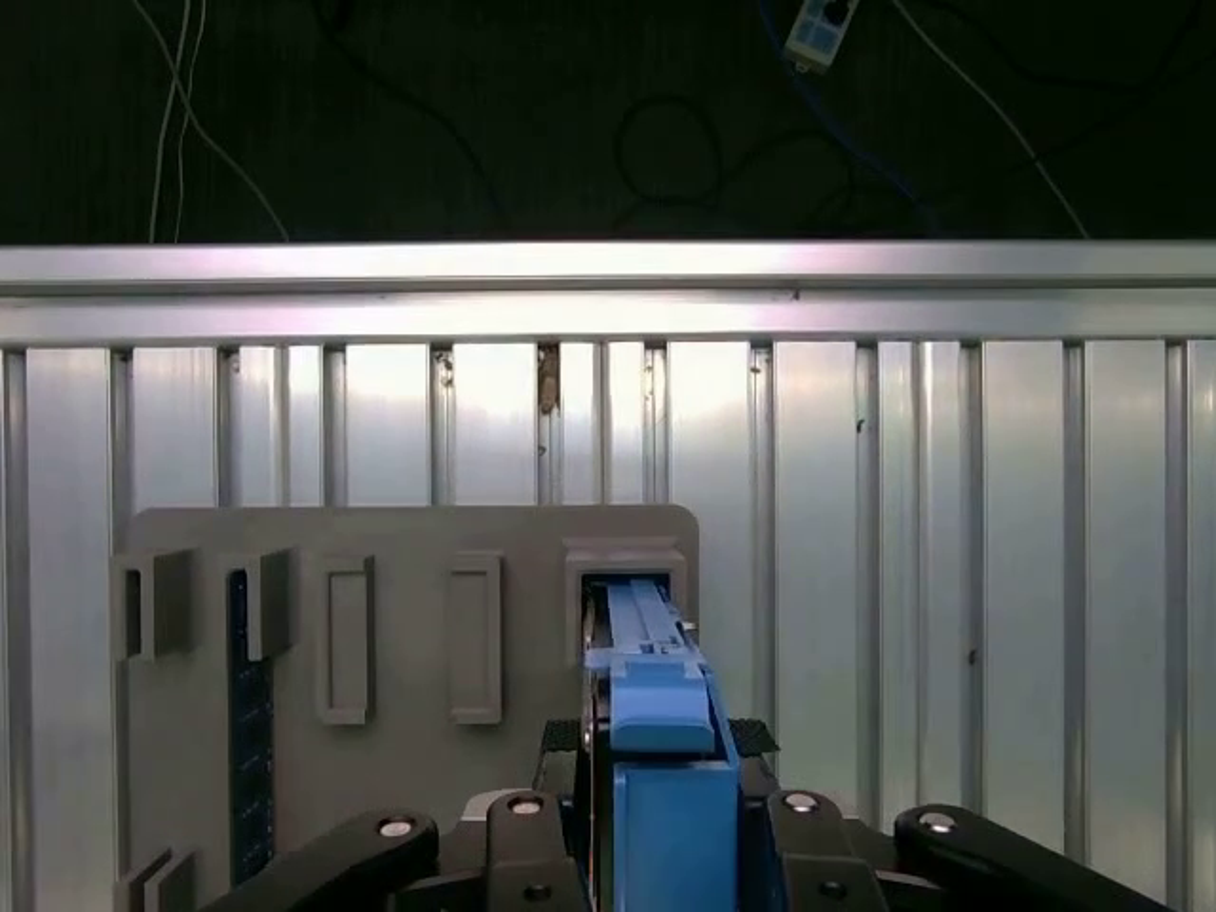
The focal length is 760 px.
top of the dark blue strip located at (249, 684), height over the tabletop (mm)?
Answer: 32 mm
